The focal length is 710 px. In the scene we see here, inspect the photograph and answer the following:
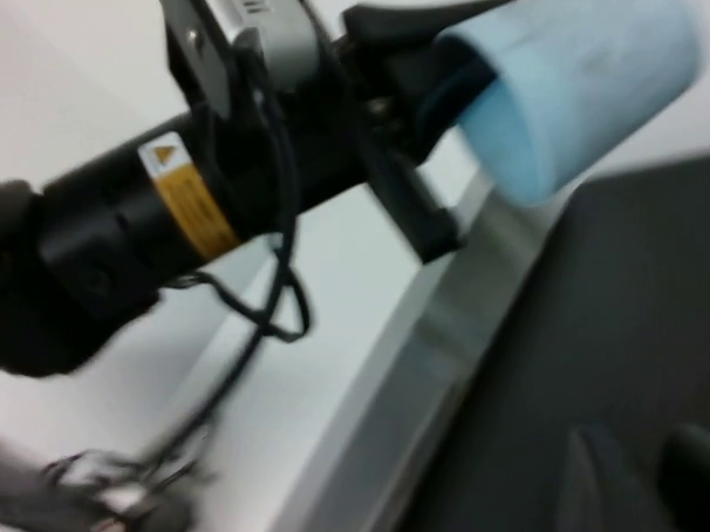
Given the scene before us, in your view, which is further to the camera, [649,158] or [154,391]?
[154,391]

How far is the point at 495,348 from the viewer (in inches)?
27.20

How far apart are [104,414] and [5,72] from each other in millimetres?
541

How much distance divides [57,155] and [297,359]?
542 mm

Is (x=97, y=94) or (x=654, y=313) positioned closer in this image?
(x=654, y=313)

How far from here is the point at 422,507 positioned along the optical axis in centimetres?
63.0

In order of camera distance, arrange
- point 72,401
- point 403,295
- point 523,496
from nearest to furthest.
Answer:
point 523,496 → point 403,295 → point 72,401

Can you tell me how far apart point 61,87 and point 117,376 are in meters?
0.46

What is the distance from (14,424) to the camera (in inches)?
40.57

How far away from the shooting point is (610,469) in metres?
0.10

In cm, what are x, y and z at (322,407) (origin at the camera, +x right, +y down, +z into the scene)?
(-3.4, 15.1, 75.4)

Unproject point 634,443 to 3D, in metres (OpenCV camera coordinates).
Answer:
(0.194, 0.124, 0.496)

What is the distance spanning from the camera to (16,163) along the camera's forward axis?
1.08 metres

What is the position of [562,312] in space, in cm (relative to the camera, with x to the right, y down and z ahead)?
(19.0, 4.2, 65.0)

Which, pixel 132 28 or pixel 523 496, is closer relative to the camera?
pixel 523 496

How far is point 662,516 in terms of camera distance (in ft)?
0.28

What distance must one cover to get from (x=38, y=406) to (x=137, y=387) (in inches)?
5.84

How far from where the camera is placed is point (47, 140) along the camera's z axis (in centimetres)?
110.4

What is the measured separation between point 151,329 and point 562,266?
0.72m

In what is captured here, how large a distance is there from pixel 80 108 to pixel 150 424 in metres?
0.52

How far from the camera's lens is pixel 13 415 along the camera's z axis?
40.65 inches

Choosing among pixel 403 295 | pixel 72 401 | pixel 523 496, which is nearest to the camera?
pixel 523 496

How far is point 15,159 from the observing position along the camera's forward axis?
1075mm
